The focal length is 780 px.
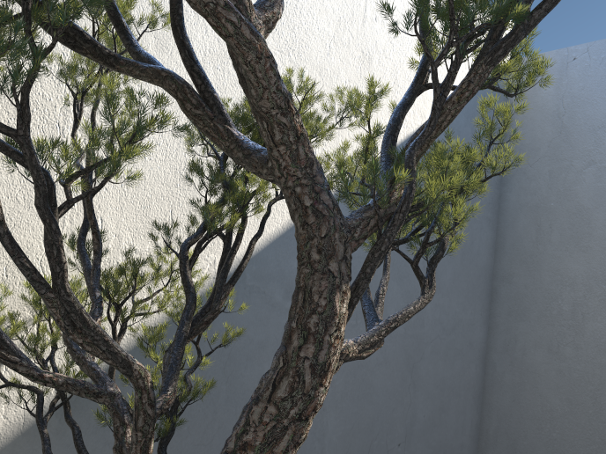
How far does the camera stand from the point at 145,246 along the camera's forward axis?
3.33 m

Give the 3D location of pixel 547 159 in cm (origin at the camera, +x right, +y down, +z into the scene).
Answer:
(147, -41, 463)

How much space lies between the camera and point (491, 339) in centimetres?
474

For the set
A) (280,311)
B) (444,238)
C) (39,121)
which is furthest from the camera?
(280,311)

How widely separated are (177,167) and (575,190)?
2.34m

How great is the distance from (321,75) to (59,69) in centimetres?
134

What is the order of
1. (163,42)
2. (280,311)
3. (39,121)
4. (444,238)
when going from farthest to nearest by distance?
(280,311)
(163,42)
(39,121)
(444,238)

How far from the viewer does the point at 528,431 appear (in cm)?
442

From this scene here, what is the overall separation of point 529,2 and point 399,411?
2.90 m

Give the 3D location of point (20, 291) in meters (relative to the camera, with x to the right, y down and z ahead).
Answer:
(-1.06, 0.25, 3.01)

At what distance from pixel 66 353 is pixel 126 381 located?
334 mm

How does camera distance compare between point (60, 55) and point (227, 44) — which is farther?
point (60, 55)

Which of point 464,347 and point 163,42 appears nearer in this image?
point 163,42

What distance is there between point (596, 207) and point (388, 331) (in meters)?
2.83

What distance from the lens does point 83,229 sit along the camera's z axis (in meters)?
2.48

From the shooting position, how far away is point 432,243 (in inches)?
82.3

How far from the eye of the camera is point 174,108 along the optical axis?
136 inches

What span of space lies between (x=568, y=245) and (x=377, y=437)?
5.13 feet

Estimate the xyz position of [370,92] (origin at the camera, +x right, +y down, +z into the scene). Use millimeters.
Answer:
(209, -412, 2417)

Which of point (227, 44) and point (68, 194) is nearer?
point (227, 44)

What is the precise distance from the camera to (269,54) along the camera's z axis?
1.57 m

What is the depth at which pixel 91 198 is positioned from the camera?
2.38 meters

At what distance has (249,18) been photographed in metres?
1.71
